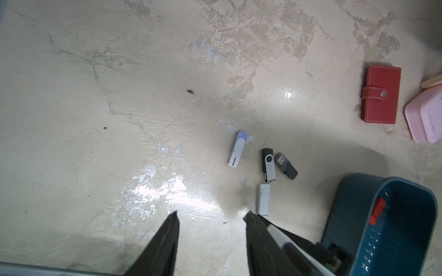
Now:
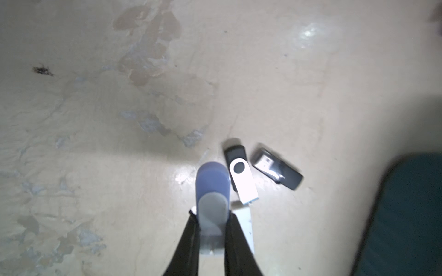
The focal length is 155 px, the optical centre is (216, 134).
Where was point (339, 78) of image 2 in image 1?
[317, 126]
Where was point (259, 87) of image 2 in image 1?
[282, 122]
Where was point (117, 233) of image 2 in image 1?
[195, 186]
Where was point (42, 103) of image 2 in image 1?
[184, 106]
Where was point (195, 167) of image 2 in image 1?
[246, 155]
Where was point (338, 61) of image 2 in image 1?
[317, 118]
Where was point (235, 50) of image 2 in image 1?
[274, 103]
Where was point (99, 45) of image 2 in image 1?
[218, 87]
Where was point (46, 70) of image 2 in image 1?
[192, 92]
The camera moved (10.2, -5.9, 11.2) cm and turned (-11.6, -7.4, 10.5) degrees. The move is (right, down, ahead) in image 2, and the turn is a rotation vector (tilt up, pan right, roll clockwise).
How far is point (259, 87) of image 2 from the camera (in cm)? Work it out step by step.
In image 1: (282, 122)
Lens distortion: small
Corrected for the turn = (282, 122) rotated by (11.6, 7.4, -10.5) degrees = (304, 72)
Disparity in x = 304 - 259 = 45 px
Pixels from centre = 304 - 216 = 88 px
Depth = (focal length * move right - pixels from centre * move ahead) / disparity = (155 * 10.2 - 88 * 11.2) / 45 = (1581 - 985.6) / 45 = 595.4 / 45 = 13.2 cm
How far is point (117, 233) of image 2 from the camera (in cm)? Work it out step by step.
In image 1: (195, 186)
Lens distortion: small, but non-square pixels can throw off triangulation
Depth by eye ~ 14.5 cm
